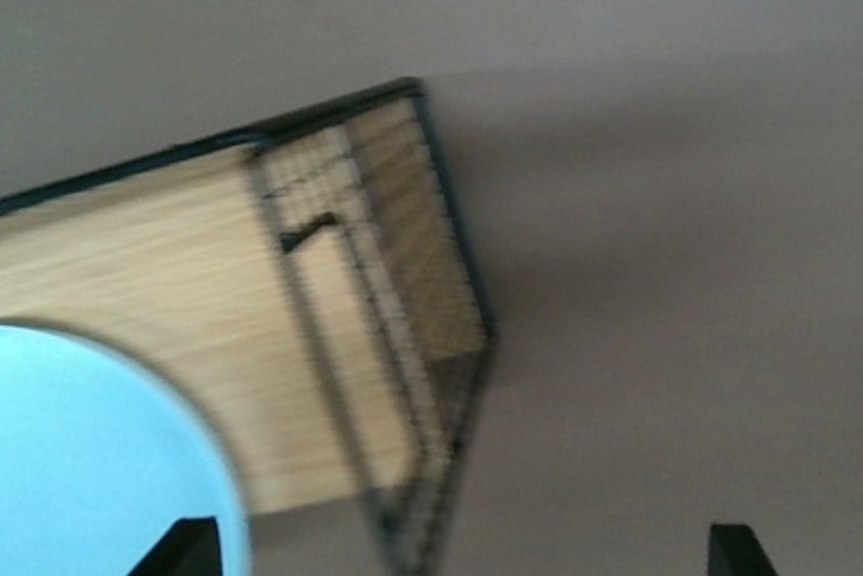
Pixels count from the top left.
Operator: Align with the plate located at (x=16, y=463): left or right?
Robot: left
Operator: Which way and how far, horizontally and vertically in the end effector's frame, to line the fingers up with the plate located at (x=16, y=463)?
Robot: left: 21.0 centimeters, then down: 5.8 centimeters
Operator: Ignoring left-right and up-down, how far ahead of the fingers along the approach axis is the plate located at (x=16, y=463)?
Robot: 19.0 centimeters
